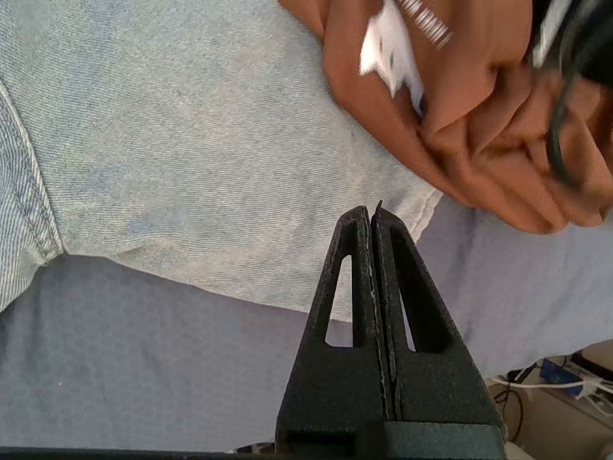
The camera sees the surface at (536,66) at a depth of 24.2 cm.
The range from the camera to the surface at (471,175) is 27.5 cm.
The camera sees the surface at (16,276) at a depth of 19.8 cm.
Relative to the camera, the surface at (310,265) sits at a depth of 28.0 cm.
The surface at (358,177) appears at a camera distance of 27.8 cm.
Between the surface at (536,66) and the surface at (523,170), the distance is 7.3 cm.
